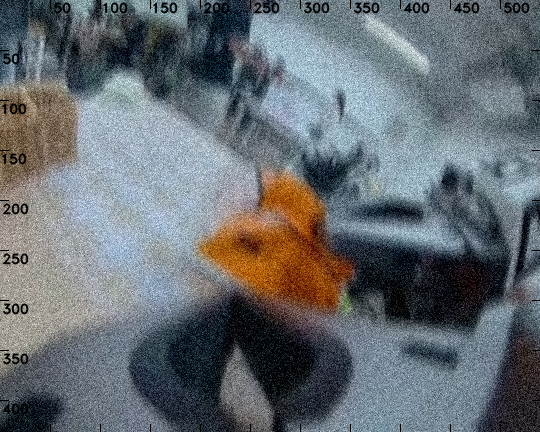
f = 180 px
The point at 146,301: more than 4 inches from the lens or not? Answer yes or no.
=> yes
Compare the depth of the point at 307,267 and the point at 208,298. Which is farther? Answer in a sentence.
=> That would be the point at 307,267.
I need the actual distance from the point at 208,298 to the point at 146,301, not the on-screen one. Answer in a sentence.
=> I get 4.6 inches.
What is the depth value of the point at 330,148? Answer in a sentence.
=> The point at 330,148 sits about 145.4 inches away.
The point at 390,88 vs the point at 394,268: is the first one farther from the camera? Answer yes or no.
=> yes
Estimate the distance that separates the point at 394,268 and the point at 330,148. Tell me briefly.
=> ~159.0 inches
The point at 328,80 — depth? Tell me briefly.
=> Around 129.5 inches.
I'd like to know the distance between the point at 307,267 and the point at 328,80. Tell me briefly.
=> approx 174.9 inches
